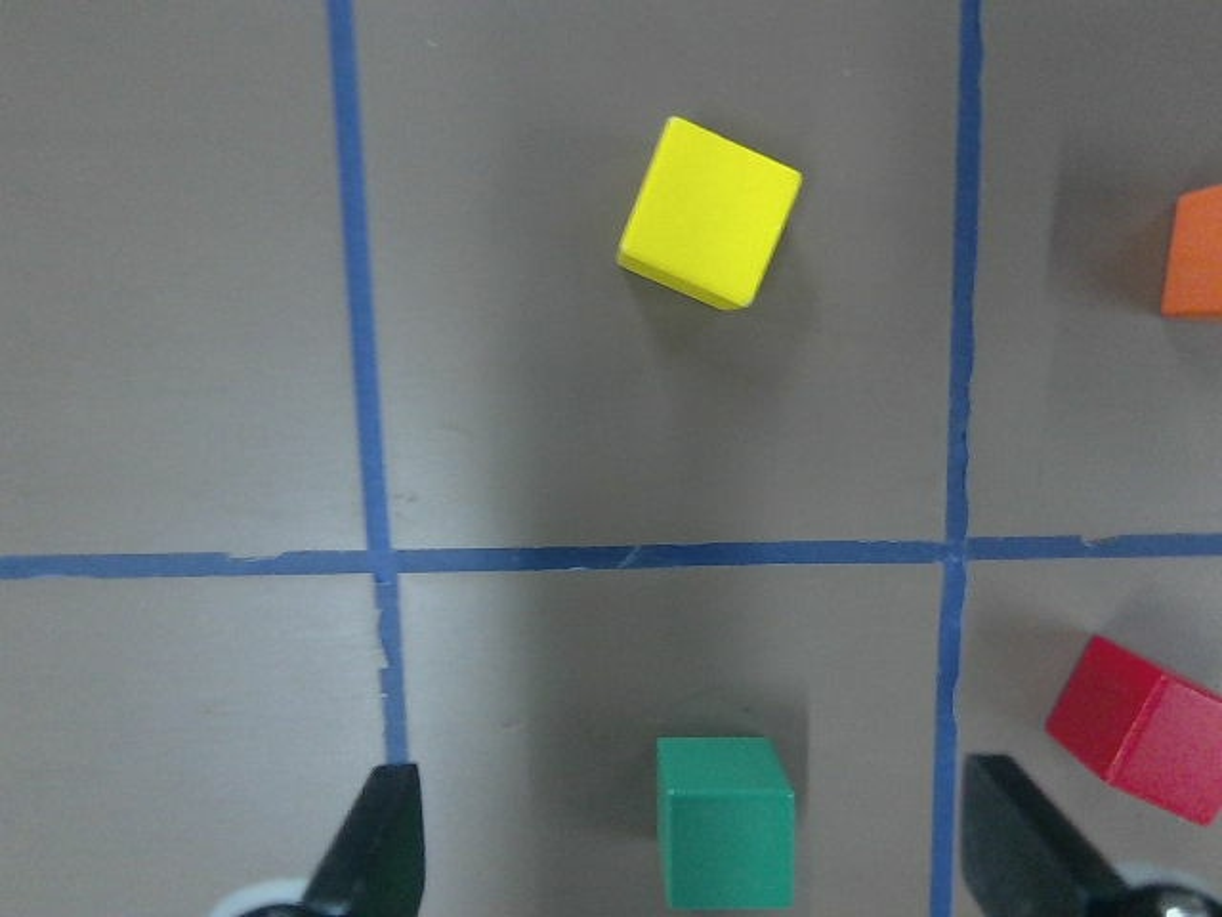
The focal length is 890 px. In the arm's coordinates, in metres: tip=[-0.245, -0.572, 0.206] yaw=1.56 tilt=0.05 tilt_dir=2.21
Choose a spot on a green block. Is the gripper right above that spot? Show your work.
Green block: at (728, 820)
Going straight down, the gripper lands at: (629, 556)
Gap right in the image ≈ 0.034 m
Gap up in the image ≈ -0.094 m
Image right, in the arm's axes = (cos(yaw), sin(yaw)) = (cos(1.56), sin(1.56)) = (0.011, 1.000)
Image up, in the arm's axes = (-sin(yaw), cos(yaw)) = (-1.000, 0.011)
Move = gap right × image right + gap up × image up = 0.034 × (0.011, 1.000) + (-0.094) × (-1.000, 0.011) = (0.094, 0.033) m
Goal = tip + move = (-0.245, -0.572) + (0.094, 0.033) = (-0.151, -0.539) m
Length of the move = √(0.094² + 0.033²) = 0.100 m
Lined up (within 0.02 m)? 0.100 ≥ 0.02, so no
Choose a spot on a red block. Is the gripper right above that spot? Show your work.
Red block: at (1131, 717)
Going straight down, the gripper lands at: (629, 556)
Gap right in the image ≈ 0.194 m
Gap up in the image ≈ -0.062 m
Image right, in the arm's axes = (cos(yaw), sin(yaw)) = (cos(1.56), sin(1.56)) = (0.011, 1.000)
Image up, in the arm's axes = (-sin(yaw), cos(yaw)) = (-1.000, 0.011)
Move = gap right × image right + gap up × image up = 0.194 × (0.011, 1.000) + (-0.062) × (-1.000, 0.011) = (0.064, 0.193) m
Goal = tip + move = (-0.245, -0.572) + (0.064, 0.193) = (-0.181, -0.379) m
Length of the move = √(0.064² + 0.193²) = 0.203 m
Lined up (within 0.02 m)? 0.203 ≥ 0.02, so no
